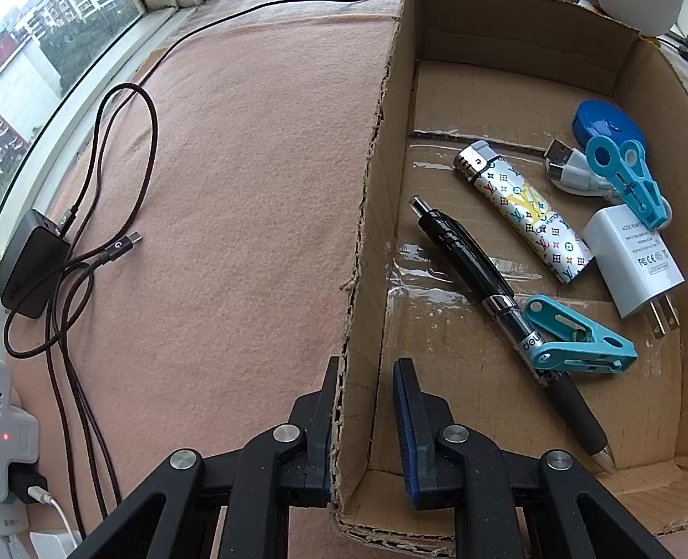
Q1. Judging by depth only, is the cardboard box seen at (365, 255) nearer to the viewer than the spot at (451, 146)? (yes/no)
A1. yes

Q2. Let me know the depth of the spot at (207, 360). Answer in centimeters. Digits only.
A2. 15.0

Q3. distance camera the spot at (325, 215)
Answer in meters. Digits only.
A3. 0.167

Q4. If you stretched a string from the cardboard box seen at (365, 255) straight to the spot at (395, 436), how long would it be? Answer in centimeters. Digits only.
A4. 7.5

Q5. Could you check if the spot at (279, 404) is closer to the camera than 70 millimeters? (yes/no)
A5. no

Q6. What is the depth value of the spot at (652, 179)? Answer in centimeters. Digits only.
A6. 13.7

